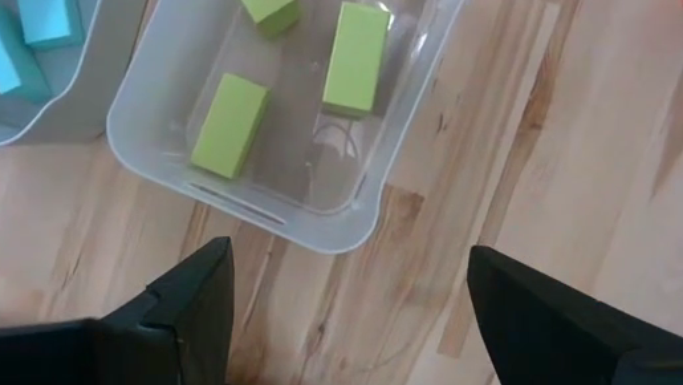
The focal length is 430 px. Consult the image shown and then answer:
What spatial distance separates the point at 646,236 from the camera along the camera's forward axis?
0.978ft

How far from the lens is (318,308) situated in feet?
0.966

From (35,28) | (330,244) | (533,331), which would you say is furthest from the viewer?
(35,28)

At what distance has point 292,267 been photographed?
0.293m

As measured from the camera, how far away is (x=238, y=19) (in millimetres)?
286

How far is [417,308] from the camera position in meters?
0.296

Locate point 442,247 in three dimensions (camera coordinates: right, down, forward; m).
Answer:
(0.069, 0.038, 0.295)

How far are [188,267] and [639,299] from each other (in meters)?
0.328

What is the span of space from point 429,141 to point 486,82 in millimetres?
56

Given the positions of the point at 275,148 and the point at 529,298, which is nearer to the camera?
the point at 529,298

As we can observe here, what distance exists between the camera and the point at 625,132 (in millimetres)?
295

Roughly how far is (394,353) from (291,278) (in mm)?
89

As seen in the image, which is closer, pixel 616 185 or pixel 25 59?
pixel 25 59

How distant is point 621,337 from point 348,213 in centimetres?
23.1

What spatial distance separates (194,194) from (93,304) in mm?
131

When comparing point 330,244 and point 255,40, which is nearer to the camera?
point 330,244

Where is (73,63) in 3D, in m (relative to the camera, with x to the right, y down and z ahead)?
(-0.177, -0.085, 0.281)

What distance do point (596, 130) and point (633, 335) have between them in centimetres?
27.5

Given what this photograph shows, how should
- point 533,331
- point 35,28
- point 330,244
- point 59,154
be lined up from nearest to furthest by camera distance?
point 533,331
point 330,244
point 35,28
point 59,154

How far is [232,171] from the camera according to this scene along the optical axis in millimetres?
270

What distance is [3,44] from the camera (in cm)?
25.1

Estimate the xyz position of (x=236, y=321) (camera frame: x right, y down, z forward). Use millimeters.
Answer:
(-72, 88, 293)

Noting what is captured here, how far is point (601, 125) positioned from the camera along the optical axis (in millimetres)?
295
